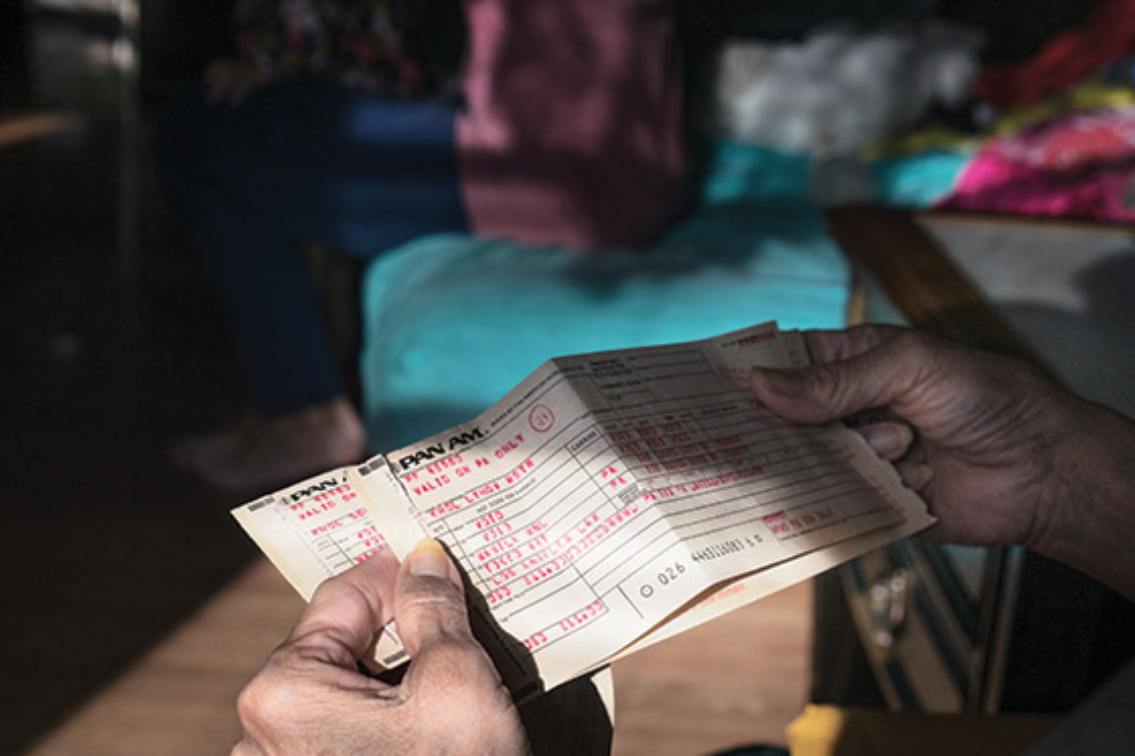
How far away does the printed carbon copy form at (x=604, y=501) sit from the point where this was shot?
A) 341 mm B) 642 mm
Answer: B
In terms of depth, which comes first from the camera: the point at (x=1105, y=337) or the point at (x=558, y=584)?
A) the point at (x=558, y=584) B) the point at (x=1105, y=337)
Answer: A
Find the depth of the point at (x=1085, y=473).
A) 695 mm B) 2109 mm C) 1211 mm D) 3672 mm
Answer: A
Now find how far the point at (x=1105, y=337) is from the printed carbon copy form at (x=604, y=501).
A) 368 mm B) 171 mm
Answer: A
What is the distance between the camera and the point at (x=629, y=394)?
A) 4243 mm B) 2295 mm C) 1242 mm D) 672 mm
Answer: D
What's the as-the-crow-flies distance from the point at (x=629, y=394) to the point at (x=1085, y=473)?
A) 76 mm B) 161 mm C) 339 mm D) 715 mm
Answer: B
